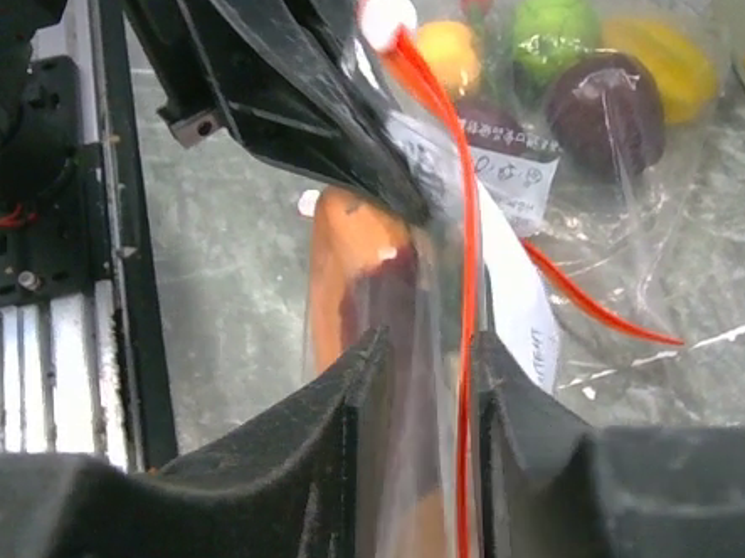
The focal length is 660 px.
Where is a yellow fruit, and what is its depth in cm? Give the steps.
Position in the image: (685, 71)
Opposite edges: (628, 17), (702, 107)
Apparent size = √((702 − 628)² + (107 − 17)²) = 117 px
Real size ≈ 8.4 cm
Distance = focal length × real size / apparent size = 660 × 8.4 / 117 = 47.4 cm
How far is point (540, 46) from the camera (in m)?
0.438
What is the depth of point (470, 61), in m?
0.452
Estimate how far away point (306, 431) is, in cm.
8.6
